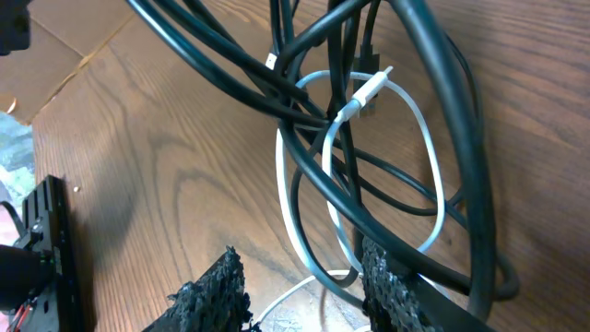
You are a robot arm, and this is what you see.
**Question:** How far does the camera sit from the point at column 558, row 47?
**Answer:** About 214 mm.

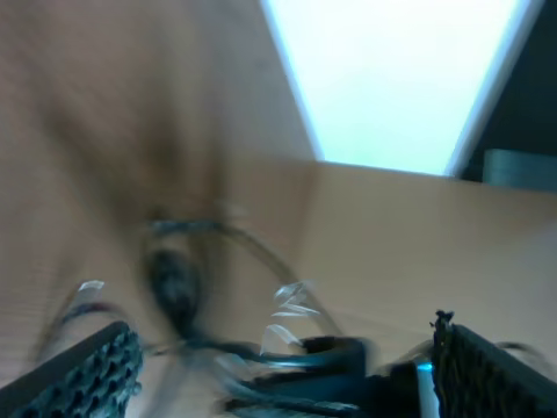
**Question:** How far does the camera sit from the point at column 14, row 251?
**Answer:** About 271 mm.

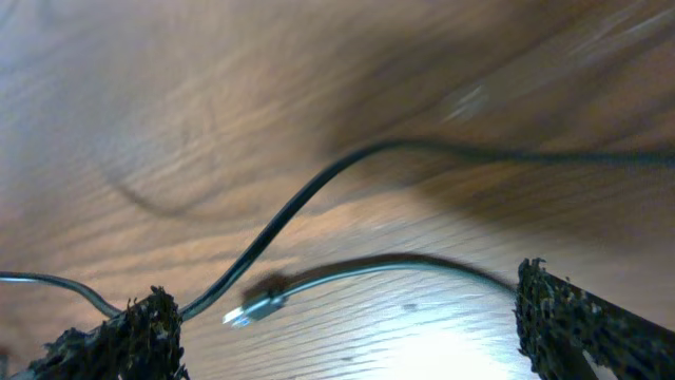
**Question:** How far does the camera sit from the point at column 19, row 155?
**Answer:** About 280 mm.

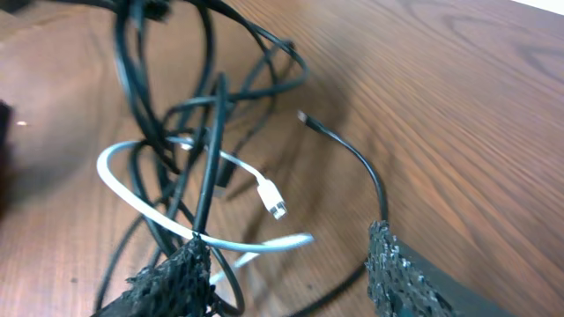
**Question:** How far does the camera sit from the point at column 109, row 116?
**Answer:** About 391 mm.

